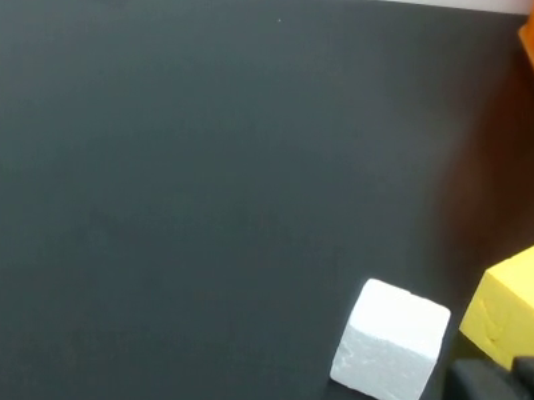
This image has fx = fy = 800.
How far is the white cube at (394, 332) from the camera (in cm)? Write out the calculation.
True span ≈ 4.7 cm
Edges: (370, 397), (410, 293)
Span in the image = √((410 - 370)² + (397 - 293)²) = 111 px
Depth = focal length · true span / span in the image = 800 · 4.7 / 111 = 33.9 cm
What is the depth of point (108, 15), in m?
0.574
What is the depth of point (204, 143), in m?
0.469
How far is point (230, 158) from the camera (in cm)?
46.0
